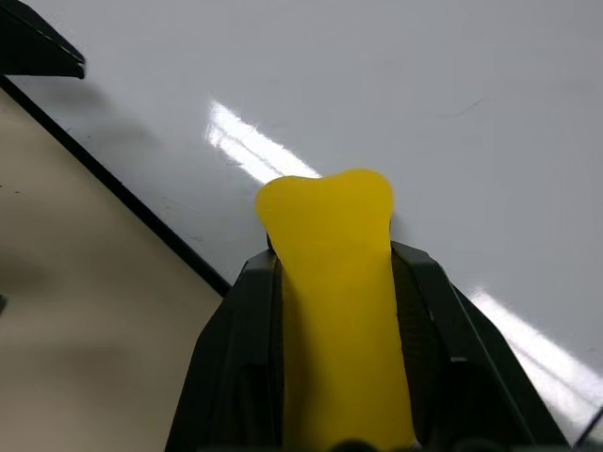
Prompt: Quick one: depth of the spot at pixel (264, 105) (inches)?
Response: 5.2 inches

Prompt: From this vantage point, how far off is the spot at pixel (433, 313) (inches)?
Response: 2.6 inches

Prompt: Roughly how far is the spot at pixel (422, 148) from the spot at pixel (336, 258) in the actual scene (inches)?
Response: 2.2 inches

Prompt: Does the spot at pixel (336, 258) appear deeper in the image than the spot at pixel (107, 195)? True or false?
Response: false

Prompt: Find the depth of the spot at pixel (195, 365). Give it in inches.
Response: 2.5 inches

